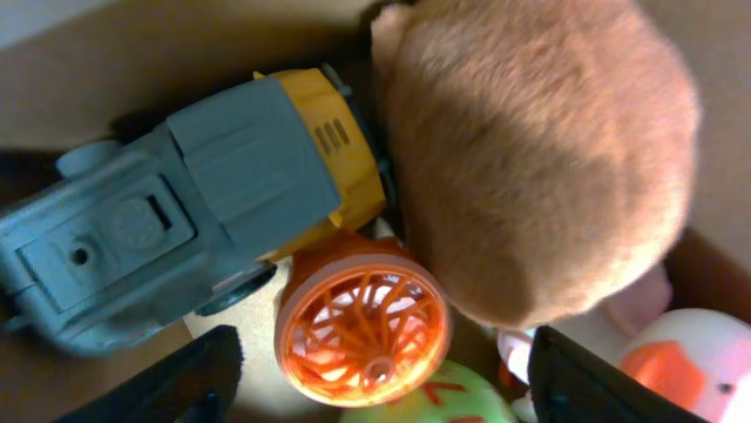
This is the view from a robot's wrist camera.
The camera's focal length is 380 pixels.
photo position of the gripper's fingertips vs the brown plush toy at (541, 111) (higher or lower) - lower
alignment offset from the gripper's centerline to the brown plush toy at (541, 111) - 3.5 cm right, then 5.6 cm up
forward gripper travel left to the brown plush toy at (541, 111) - 1.0 cm
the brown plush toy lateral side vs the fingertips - right
